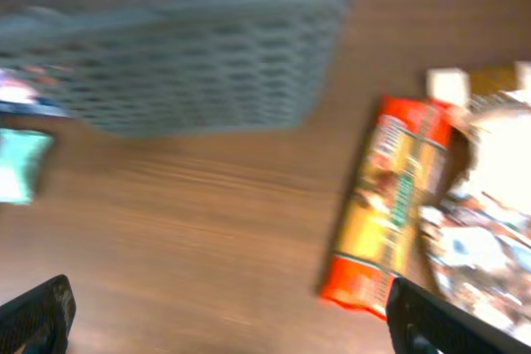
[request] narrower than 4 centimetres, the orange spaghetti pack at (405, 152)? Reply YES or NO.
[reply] NO
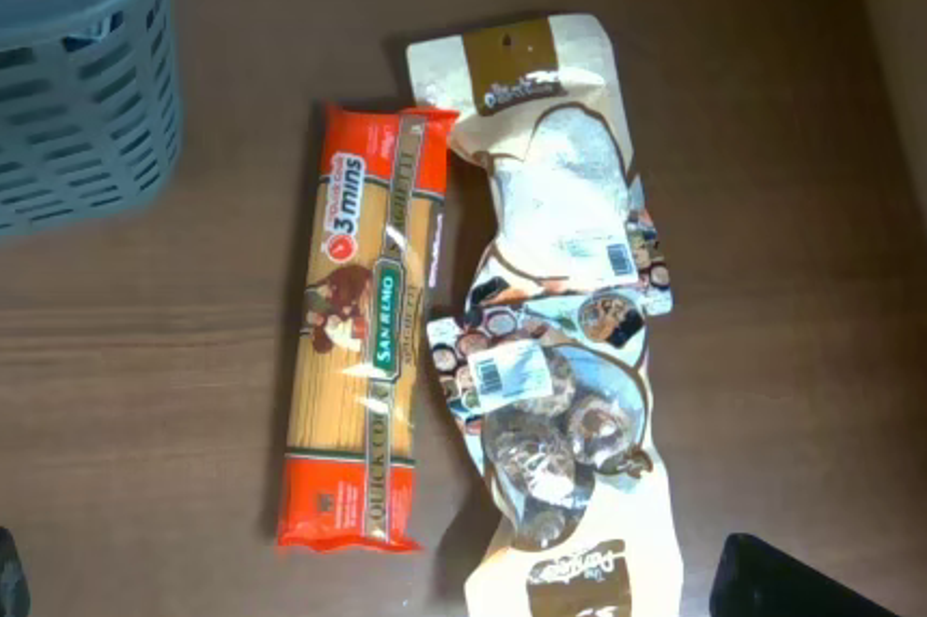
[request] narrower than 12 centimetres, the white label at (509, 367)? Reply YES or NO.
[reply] YES
